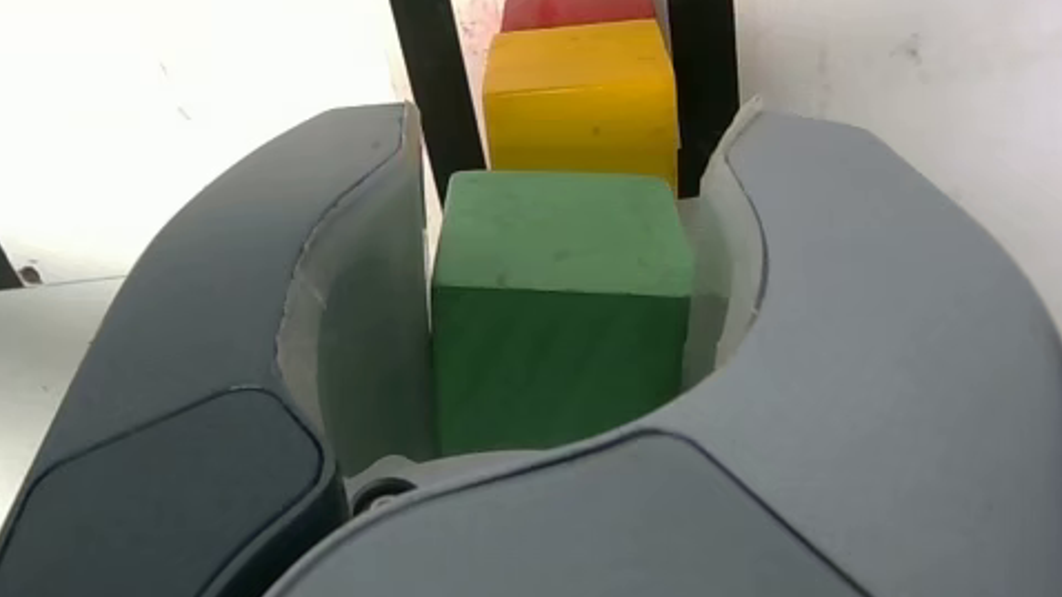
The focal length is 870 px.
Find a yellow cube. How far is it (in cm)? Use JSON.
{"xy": [583, 98], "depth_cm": 18.2}
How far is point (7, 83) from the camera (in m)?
0.289
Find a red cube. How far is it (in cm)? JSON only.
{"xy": [583, 5], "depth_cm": 23.8}
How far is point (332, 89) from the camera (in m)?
0.275
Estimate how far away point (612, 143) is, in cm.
18.7
